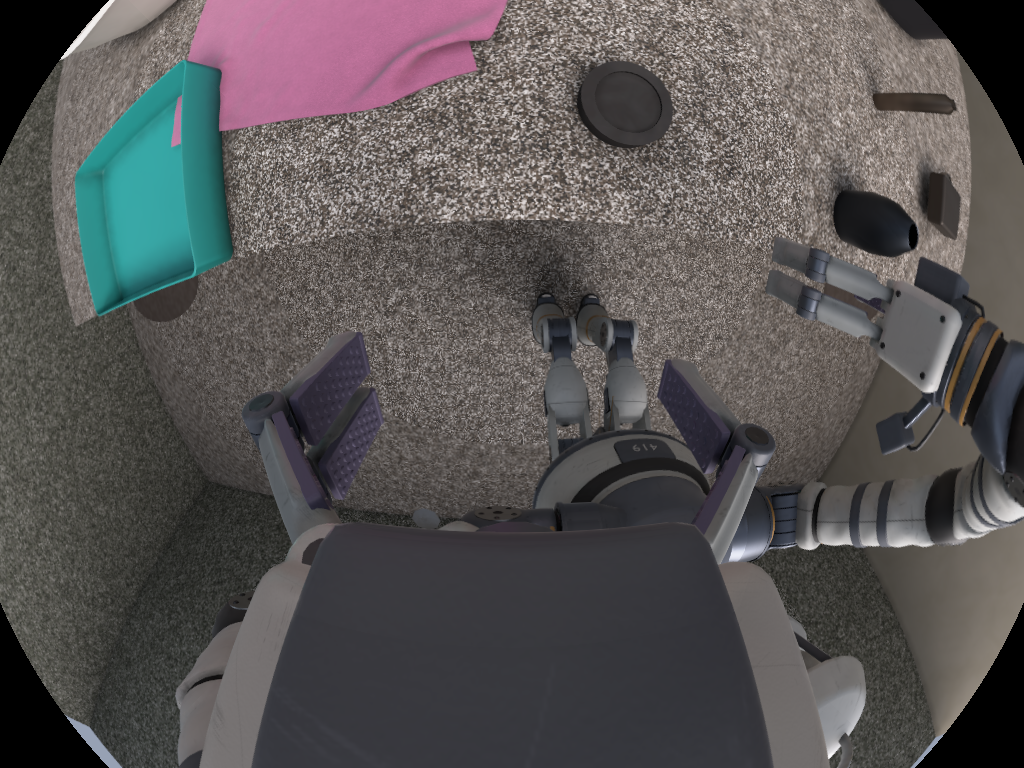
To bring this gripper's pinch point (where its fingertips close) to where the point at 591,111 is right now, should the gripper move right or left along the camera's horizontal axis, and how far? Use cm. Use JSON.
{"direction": "right", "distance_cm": 8.4}

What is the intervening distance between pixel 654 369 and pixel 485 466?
95.4 centimetres

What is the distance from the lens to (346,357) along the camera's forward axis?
0.362 ft

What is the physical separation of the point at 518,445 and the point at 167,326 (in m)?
2.24

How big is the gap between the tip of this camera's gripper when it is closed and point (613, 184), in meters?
0.34

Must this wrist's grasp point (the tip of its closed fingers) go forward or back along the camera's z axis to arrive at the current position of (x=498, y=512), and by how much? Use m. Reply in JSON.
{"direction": "forward", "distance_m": 0.257}

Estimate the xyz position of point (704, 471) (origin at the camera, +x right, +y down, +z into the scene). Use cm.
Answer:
(6.3, 2.9, 9.5)

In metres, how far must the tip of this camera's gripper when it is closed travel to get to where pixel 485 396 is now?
1.33

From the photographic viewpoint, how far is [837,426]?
158.5 cm

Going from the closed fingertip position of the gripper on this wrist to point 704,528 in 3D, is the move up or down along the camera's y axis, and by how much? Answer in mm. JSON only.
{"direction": "down", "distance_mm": 34}

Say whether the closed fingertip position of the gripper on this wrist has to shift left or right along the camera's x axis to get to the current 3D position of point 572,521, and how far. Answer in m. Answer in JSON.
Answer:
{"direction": "right", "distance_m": 0.067}

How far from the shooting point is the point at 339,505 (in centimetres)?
193.2

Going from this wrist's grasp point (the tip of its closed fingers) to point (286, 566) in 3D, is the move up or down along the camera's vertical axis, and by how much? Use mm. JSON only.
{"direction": "down", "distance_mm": 30}

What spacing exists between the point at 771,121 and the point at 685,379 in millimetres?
493

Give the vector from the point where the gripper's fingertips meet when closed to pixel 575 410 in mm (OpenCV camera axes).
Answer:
(144, 63, 627)

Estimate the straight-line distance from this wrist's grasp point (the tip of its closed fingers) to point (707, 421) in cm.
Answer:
7.3

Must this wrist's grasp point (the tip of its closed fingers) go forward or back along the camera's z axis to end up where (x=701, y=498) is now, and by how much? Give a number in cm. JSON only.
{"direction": "forward", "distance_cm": 23.6}

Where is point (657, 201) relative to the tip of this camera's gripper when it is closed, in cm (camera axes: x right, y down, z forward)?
(17.9, -22.5, 21.6)

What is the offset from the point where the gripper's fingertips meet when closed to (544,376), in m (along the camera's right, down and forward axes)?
(0.135, -0.029, 1.272)

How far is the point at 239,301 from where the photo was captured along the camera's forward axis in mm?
1200
